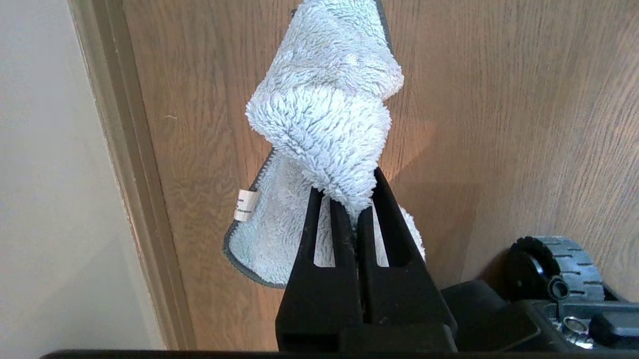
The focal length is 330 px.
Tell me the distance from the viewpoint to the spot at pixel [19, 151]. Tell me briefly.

Estimated at 0.286 m.

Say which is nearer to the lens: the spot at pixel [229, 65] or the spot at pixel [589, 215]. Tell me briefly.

The spot at pixel [229, 65].

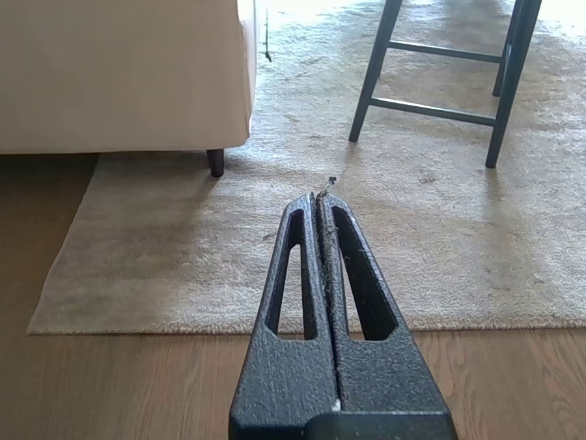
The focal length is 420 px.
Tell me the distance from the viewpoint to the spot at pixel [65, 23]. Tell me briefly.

Estimated at 0.741 m.

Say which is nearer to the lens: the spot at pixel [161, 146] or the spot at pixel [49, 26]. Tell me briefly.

The spot at pixel [49, 26].

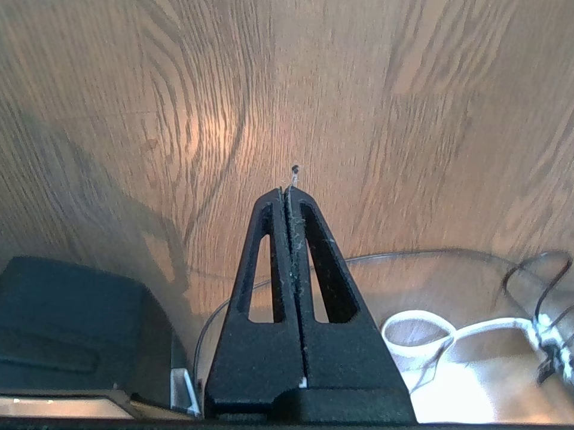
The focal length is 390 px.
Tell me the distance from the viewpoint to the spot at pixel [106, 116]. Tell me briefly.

Estimated at 0.395 m.

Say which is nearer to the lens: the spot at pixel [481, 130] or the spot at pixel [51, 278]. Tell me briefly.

The spot at pixel [51, 278].

